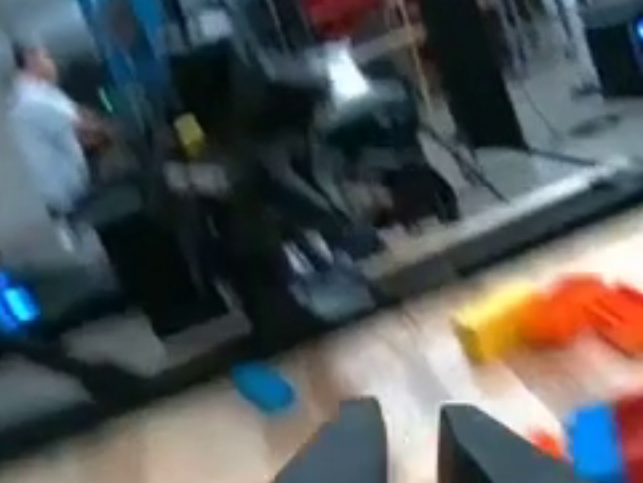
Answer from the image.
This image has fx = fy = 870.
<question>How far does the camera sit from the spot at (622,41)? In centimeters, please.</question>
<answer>494.6 cm</answer>
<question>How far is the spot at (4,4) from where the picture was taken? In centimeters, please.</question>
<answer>392.1 cm</answer>
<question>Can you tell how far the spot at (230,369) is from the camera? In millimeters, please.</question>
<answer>779 mm</answer>
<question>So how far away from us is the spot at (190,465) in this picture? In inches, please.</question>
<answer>24.9 in</answer>
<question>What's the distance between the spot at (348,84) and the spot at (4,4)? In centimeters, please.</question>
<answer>369.5 cm</answer>
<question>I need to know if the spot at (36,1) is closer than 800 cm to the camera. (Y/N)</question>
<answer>Y</answer>
